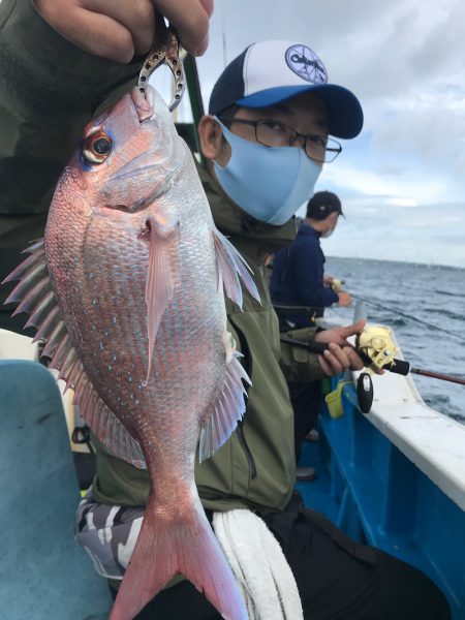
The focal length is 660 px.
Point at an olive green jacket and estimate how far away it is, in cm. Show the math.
Position in the image: (267, 400)
Opposite edges: (214, 508), (276, 226)
Span in pixels = √((276 - 214)² + (508 - 226)²) = 289 px
Physical span ≈ 44.5 cm
Distance from the camera = focal length × physical span / span in pixels = 660 × 44.5 / 289 = 101.6 cm
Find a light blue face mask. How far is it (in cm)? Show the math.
Position in the image: (267, 179)
Opposite edges: (214, 161), (310, 196)
Span in pixels = √((310 - 214)² + (196 - 161)²) = 102 px
Physical span ≈ 16.4 cm
Distance from the camera = focal length × physical span / span in pixels = 660 × 16.4 / 102 = 106.1 cm
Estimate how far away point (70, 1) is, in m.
0.651
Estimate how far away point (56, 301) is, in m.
0.729
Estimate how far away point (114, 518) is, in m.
0.893
